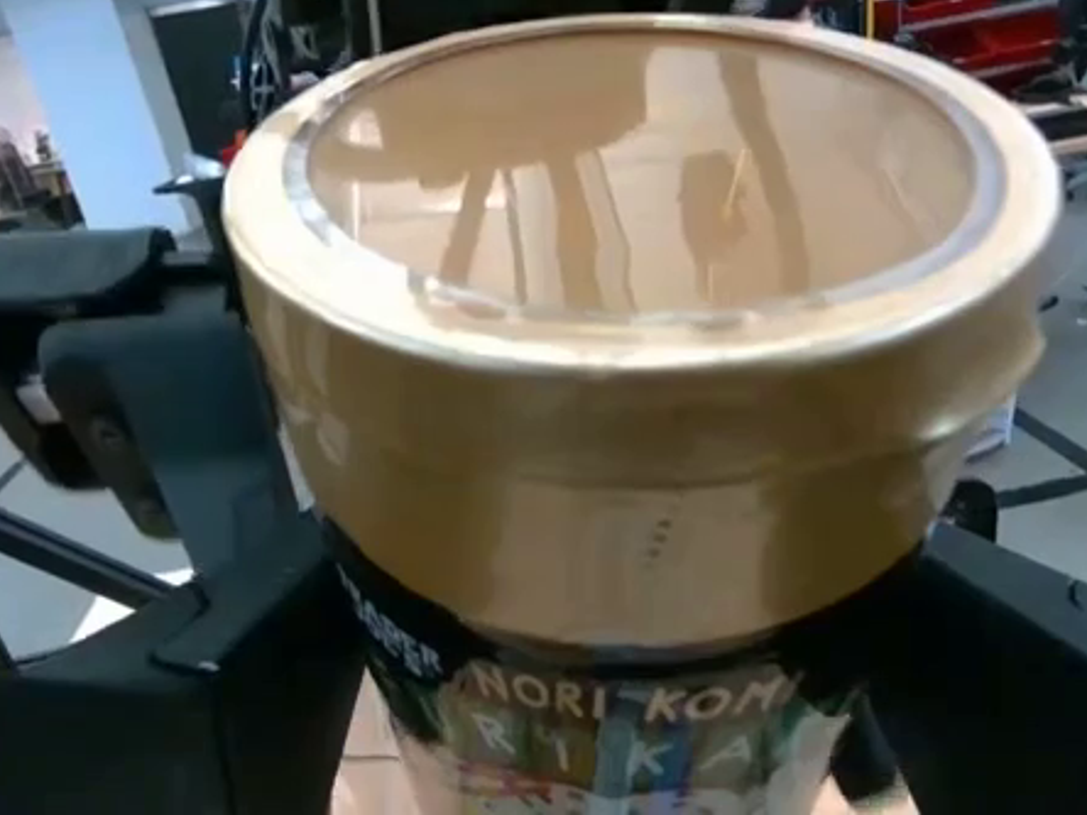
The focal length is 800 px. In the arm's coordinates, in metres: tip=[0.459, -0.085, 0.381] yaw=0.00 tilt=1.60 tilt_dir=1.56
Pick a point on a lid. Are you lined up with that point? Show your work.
Lid: pixel (627, 485)
Going straight down, the gripper lands at: (597, 516)
Error right in the image ≈ 0.001 m
Error up in the image ≈ -0.049 m (measured in the arm's xy plane; from this camera angle, the point appears above the landing spot)
Image right, in the arm's axes = (cos(yaw), sin(yaw)) = (cos(0.00), sin(0.00)) = (1.000, 0.000)
Image up, in the arm's axes = (-sin(yaw), cos(yaw)) = (0.000, 1.000)
Move = error right × image right + error up × image up = 0.001 × (1.000, 0.000) + (-0.049) × (0.000, 1.000) = (0.001, -0.049) m
New position = tip + move = (0.459, -0.085) + (0.001, -0.049) = (0.460, -0.134) m
Distance to move = √(0.001² + (-0.049)²) = 0.049 m
Lined up (within 0.02 m)? 0.049 ≥ 0.02, so no
